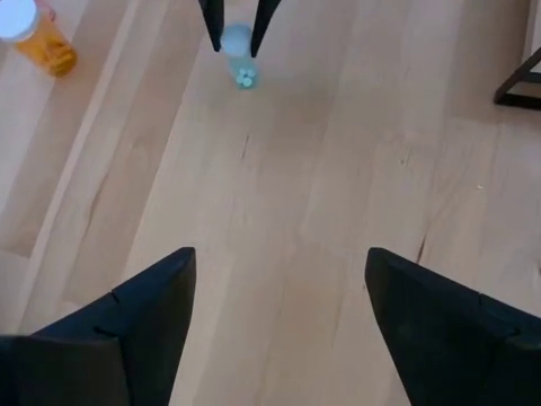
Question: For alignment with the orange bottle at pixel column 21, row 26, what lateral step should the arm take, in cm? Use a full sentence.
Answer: The horizontal offset in the image from the tool tip to the orange bottle at pixel column 21, row 26 is 20.8 cm left.

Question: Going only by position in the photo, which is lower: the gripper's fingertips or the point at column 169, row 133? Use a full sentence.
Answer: The gripper's fingertips are lower in the photo.

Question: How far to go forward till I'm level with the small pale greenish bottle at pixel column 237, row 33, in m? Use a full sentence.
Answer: Along the tool axis, the small pale greenish bottle at pixel column 237, row 33 sits beyond the tool tip by 0.221 m.

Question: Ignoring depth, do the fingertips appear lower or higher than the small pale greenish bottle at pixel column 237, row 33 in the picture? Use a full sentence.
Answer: In the picture, the fingertips appear lower than the small pale greenish bottle at pixel column 237, row 33.

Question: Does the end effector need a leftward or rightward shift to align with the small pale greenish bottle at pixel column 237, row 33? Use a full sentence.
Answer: To center on the small pale greenish bottle at pixel column 237, row 33, the arm must translate left.

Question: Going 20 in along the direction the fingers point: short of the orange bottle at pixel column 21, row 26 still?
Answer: No

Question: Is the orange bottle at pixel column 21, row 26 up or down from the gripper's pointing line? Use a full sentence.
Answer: In the end effector's frame, the vertical direction toward the orange bottle at pixel column 21, row 26 is up.

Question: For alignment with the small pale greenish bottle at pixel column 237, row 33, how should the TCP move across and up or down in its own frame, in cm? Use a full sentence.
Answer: In gripper coordinates, pointing the fingers straight at the small pale greenish bottle at pixel column 237, row 33 calls for a shift of 1.8 cm left and 8.6 cm up.

